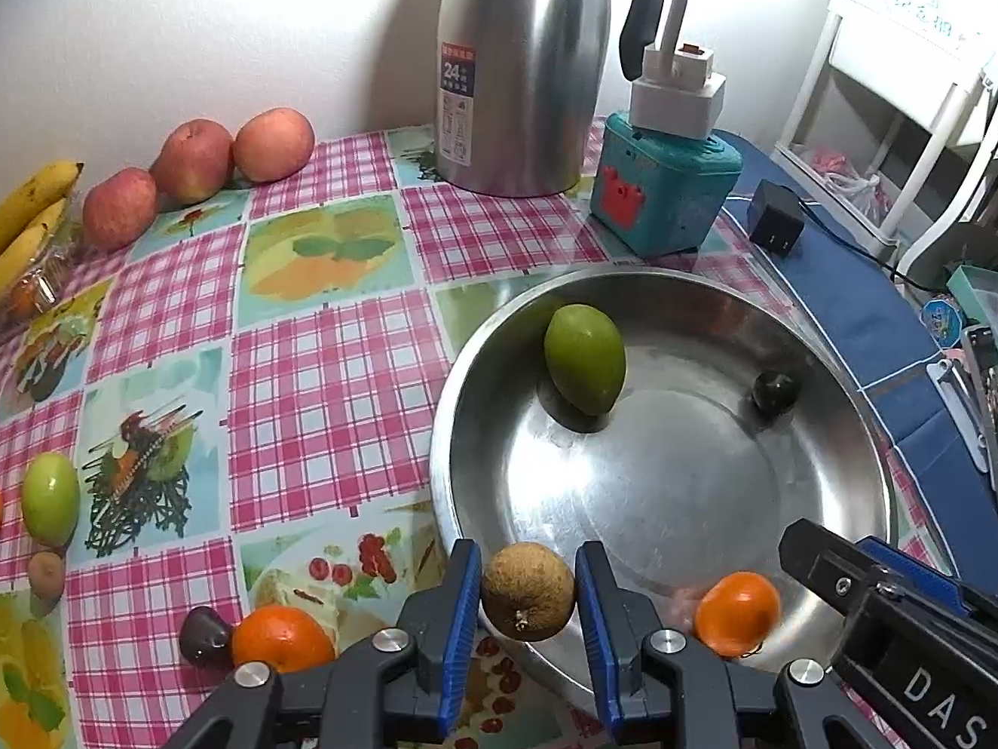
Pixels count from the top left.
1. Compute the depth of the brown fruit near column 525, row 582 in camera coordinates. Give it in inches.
approx. 4.4 inches
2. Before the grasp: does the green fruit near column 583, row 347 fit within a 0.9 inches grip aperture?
no
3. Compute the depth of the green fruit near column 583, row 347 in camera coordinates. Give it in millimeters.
approx. 208 millimeters
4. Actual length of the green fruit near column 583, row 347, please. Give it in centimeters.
approx. 5.4 centimeters
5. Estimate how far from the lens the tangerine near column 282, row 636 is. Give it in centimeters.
approx. 13.4 centimeters
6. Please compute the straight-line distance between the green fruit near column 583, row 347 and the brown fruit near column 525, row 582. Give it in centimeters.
approx. 12.6 centimeters
